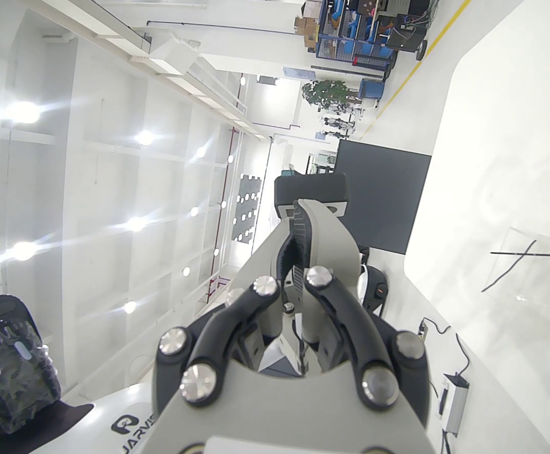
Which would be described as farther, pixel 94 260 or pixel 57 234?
pixel 94 260

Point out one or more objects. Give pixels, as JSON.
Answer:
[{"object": "clear flat tray", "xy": [542, 265]}]

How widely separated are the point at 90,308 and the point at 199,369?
4.629 metres

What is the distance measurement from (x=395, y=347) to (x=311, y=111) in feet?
21.362

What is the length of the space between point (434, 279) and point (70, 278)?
13.545 feet

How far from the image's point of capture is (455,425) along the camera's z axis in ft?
3.696

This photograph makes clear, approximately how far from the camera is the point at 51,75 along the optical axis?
2.536 metres

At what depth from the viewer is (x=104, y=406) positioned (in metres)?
0.397

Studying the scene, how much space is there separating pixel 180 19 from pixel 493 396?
5.120 metres

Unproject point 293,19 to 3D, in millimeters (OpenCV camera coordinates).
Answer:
(306, -3210, 3538)

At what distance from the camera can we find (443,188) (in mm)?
548

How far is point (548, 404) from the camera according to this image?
219 millimetres

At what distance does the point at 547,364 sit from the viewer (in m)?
0.232

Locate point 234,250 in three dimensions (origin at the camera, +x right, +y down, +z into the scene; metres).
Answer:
(-0.995, 0.616, 6.965)

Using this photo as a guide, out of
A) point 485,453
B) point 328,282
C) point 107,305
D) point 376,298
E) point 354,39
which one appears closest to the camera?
point 328,282

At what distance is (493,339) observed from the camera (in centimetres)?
32.0

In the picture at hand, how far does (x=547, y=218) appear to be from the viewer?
26.8 cm

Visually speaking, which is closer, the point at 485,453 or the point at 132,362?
the point at 485,453
